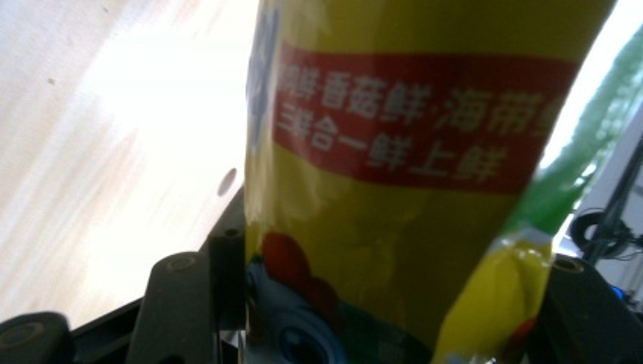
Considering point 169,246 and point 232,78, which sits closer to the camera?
point 232,78

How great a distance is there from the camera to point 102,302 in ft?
1.075

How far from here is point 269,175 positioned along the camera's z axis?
6.2 cm

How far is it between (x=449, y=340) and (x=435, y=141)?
35 millimetres

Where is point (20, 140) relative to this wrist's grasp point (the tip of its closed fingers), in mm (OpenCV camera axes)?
(-161, -28, 53)

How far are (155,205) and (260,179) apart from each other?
1.023ft

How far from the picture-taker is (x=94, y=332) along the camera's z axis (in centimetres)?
6.8

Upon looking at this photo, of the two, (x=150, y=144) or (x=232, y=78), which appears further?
(x=232, y=78)

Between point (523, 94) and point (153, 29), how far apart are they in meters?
0.238

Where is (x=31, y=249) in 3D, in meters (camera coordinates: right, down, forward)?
(-0.183, 0.043, 0.207)

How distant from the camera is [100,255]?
284 mm

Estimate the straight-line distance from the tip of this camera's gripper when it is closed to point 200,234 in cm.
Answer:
46.8

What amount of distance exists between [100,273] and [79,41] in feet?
0.709

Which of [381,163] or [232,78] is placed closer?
[381,163]

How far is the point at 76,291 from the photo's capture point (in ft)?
0.908

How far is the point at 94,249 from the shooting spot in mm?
272

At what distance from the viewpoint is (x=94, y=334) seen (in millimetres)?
68

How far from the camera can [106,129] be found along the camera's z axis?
219 millimetres

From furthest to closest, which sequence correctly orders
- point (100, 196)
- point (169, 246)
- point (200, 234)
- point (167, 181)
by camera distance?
point (200, 234), point (169, 246), point (167, 181), point (100, 196)

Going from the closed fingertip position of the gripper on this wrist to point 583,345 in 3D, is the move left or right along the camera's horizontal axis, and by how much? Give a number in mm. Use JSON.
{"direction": "right", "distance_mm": 35}

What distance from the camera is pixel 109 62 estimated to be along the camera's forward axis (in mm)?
195

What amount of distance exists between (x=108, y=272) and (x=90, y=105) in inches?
7.33

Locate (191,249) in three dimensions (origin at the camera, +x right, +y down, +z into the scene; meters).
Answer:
(-0.204, 0.107, 0.520)

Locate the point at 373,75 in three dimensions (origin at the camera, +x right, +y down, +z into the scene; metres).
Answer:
(0.008, -0.015, 0.047)

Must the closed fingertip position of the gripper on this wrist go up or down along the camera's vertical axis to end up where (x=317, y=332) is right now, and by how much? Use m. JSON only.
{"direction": "down", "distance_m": 0.022}

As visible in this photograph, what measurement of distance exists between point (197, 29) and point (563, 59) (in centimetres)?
27.5

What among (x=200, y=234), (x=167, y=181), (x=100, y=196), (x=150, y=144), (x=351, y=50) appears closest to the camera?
(x=351, y=50)
